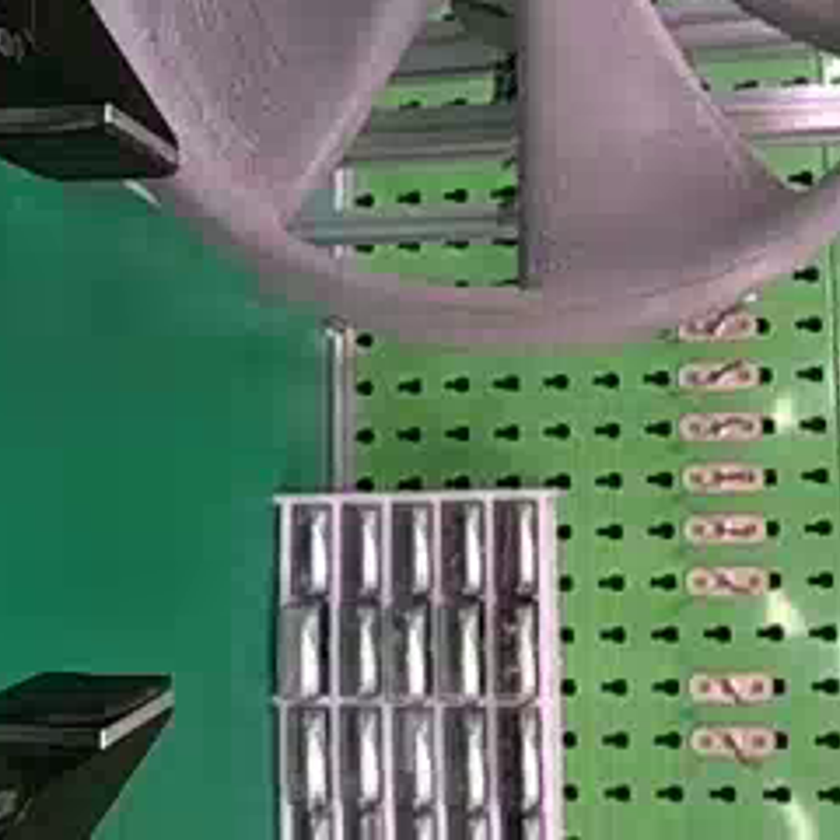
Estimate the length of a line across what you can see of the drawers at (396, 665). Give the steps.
True span ≈ 21.8 cm
Opposite edges: (274, 665), (554, 665)
Span in the image = 554 − 274 = 280 px
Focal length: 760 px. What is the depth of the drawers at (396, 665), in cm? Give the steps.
Distance = focal length × true span / span in the image = 760 × 21.8 / 280 = 59.2 cm
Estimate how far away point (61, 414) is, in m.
0.375
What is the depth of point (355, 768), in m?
0.585
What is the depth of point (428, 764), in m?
0.580
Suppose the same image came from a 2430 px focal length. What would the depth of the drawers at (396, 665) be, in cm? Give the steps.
Distance = focal length × true span / span in the image = 2430 × 21.8 / 280 = 189.2 cm
